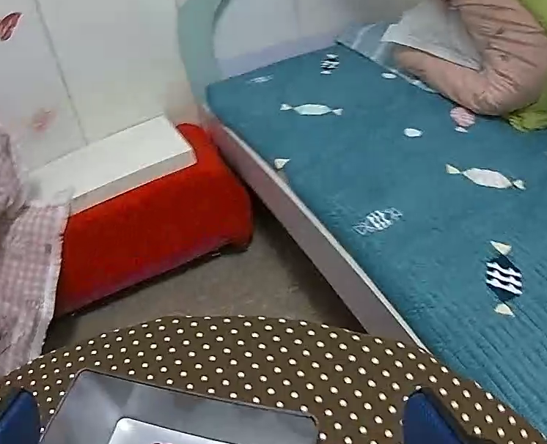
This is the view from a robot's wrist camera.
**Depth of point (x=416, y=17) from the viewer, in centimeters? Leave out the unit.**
120.2

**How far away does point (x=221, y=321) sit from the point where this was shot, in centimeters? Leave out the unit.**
34.0

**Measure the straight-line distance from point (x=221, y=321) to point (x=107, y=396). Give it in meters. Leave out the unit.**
0.114

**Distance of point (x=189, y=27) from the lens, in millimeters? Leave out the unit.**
1296

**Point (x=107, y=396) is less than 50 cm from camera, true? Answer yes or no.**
yes

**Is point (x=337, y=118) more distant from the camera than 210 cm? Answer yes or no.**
no

